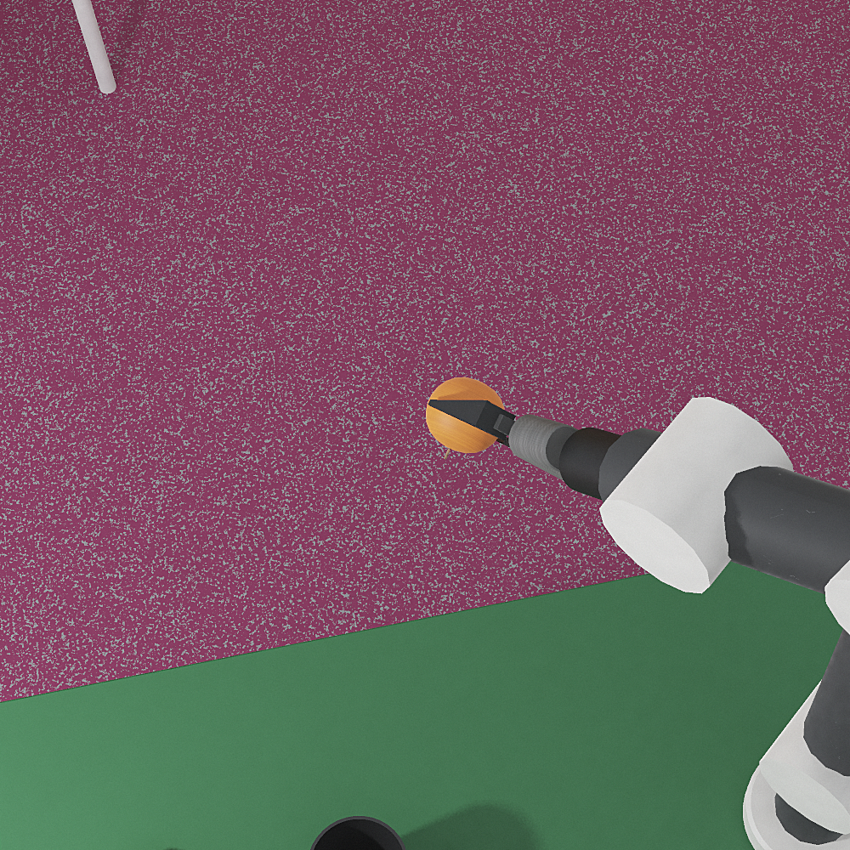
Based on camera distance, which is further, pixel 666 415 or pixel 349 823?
pixel 666 415

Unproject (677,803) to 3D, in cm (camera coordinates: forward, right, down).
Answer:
(177.2, 23.5, 35.3)

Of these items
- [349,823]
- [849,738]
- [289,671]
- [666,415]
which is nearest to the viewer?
[849,738]

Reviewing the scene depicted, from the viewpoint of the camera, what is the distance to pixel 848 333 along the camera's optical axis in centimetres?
290.5

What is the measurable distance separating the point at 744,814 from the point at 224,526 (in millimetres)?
1222

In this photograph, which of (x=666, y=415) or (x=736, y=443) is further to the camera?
(x=666, y=415)

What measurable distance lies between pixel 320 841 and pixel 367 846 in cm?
6.2

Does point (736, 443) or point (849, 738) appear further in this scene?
point (849, 738)

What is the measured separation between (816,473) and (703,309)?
1.054 ft

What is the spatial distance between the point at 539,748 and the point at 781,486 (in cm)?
60.5

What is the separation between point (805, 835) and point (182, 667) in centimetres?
61.3

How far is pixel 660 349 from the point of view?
2.906m

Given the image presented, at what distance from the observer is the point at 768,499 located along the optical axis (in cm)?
127.1

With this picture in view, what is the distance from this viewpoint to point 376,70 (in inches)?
125.21

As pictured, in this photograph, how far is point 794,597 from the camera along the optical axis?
6.111 ft

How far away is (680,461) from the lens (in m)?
1.291

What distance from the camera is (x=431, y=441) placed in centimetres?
285.0

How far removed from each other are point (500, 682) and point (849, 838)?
14.00 inches

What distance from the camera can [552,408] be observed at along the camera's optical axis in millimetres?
2867

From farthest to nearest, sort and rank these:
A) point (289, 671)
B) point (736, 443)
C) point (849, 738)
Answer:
point (289, 671) → point (849, 738) → point (736, 443)

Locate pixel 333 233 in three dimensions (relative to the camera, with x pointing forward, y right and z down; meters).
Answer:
(3.032, -0.146, -0.306)

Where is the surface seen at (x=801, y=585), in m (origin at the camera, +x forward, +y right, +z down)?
(1.284, 0.255, 0.108)

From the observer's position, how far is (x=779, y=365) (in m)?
2.884
